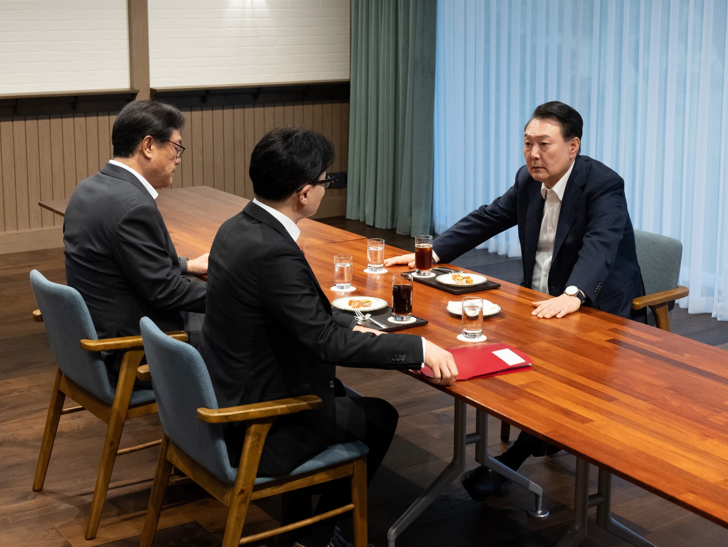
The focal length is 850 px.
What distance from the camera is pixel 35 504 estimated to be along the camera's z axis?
3045 millimetres

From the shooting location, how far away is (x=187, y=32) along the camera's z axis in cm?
723

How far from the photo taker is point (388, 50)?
742 centimetres

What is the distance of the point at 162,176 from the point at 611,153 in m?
3.68

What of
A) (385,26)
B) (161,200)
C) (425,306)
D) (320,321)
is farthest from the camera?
(385,26)

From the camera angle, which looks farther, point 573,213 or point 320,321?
point 573,213

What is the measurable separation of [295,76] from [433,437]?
198 inches

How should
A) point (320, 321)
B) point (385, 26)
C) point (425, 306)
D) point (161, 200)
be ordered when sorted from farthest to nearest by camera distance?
point (385, 26)
point (161, 200)
point (425, 306)
point (320, 321)

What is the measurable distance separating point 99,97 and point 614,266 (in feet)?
16.2

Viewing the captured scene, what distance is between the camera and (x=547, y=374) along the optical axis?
226 centimetres

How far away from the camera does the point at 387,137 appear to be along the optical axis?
7.61 metres

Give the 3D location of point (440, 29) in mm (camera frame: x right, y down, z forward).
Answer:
(648, -2069, 7188)

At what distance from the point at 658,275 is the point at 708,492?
1832mm

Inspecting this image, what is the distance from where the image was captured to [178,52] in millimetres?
7223

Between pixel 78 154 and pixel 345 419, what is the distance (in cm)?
519

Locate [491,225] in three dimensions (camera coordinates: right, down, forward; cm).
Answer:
(53, -20, 354)

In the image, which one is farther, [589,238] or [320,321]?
[589,238]

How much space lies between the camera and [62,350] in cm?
284

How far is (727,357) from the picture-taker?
2.37 metres

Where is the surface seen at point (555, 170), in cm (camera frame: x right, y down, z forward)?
(72, -38, 318)

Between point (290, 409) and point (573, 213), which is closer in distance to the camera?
point (290, 409)

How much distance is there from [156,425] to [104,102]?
3906 millimetres

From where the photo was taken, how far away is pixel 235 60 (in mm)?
7523
